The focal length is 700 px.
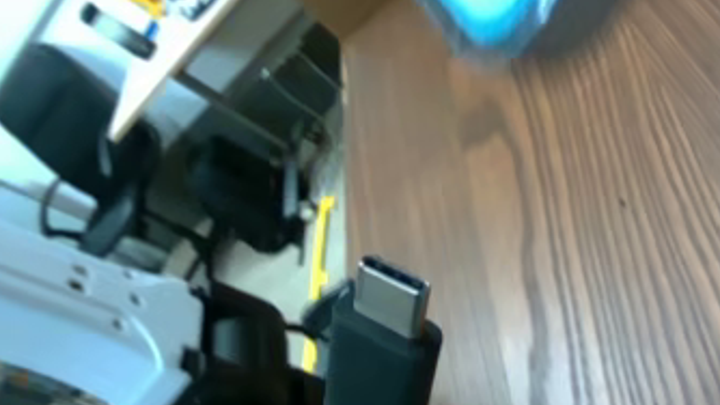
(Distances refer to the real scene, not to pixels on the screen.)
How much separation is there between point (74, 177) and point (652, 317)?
2.561 m

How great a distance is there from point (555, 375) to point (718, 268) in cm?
10.4

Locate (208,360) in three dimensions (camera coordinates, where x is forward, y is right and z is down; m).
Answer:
(0.357, -0.078, 0.082)

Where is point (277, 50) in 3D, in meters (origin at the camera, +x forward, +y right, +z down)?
(2.460, -0.286, -0.525)

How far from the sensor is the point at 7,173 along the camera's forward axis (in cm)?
291.5

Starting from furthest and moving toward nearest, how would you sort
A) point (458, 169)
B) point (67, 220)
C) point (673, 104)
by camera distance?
point (67, 220)
point (458, 169)
point (673, 104)

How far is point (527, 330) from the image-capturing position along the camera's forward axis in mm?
418

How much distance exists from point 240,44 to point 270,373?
2.179 meters

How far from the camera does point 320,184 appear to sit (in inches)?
96.11

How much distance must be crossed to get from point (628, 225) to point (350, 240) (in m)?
0.281

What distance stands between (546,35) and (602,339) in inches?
10.48

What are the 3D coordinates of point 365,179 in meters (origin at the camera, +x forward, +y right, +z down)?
(0.658, 0.005, -0.021)

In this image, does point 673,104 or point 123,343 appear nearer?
point 123,343

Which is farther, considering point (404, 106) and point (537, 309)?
point (404, 106)

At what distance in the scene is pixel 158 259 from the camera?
2.931 metres

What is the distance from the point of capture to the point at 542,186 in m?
0.468

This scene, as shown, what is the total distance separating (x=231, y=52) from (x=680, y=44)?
2.164m

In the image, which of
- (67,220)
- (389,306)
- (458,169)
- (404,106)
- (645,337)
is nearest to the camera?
(389,306)

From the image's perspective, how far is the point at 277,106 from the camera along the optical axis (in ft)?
8.420

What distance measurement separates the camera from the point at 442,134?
23.30 inches

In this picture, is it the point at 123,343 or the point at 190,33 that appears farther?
the point at 190,33

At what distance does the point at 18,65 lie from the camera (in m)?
2.569

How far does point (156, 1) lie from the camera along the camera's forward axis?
221.0cm
